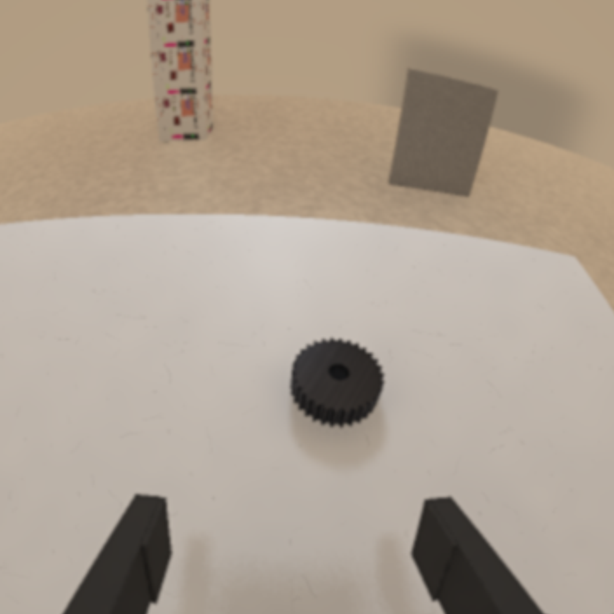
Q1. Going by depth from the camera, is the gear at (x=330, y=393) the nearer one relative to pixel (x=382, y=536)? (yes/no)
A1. No.

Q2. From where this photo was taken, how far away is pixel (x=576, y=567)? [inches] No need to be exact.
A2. Around 5 inches.

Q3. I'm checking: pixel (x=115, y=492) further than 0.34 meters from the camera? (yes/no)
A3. No.

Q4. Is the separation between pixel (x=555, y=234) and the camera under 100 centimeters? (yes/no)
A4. No.

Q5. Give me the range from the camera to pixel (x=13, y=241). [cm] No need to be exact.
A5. Around 29 centimeters.

